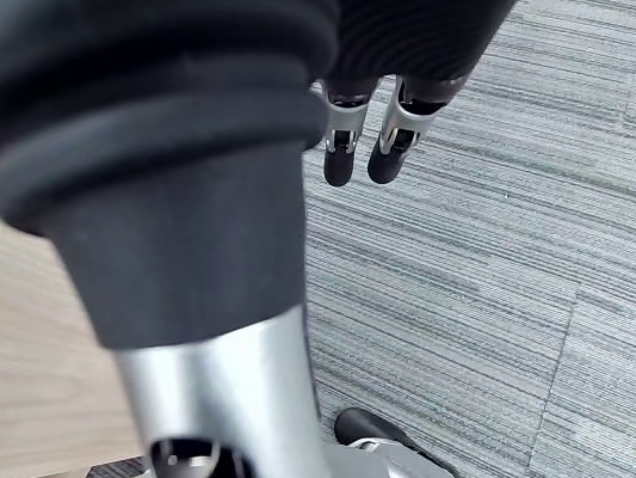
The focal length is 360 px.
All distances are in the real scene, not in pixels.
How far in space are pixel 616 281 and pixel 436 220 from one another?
12.03 inches

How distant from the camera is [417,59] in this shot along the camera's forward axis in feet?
0.256

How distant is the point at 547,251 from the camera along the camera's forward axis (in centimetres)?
67.7

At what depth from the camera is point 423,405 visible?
0.577m

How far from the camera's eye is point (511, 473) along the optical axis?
53.8 centimetres

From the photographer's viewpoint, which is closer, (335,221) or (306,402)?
(306,402)

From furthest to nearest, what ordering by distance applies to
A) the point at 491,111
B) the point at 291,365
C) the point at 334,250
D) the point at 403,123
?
the point at 491,111 > the point at 334,250 > the point at 403,123 > the point at 291,365

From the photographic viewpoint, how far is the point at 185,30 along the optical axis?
0.044 meters

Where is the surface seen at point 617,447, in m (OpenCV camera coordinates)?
(0.440, 0.307, 0.546)

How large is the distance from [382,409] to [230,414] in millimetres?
584

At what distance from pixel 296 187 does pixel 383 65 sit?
0.038 meters

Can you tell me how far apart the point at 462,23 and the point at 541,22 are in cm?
107.2

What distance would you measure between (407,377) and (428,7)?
1.992ft

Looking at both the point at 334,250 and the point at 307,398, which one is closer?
the point at 307,398

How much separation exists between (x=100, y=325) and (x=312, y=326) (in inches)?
23.36

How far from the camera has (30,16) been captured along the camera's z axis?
4.5cm

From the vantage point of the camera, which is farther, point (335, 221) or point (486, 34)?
point (335, 221)

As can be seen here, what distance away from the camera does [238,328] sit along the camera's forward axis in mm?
56

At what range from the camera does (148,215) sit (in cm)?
4.9

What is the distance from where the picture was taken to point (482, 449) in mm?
551

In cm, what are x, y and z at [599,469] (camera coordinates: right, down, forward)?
(40.9, 33.5, 53.6)

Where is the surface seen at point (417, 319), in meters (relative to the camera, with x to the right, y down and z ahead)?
(0.169, 0.140, 0.633)

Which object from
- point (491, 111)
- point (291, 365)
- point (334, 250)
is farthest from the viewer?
point (491, 111)
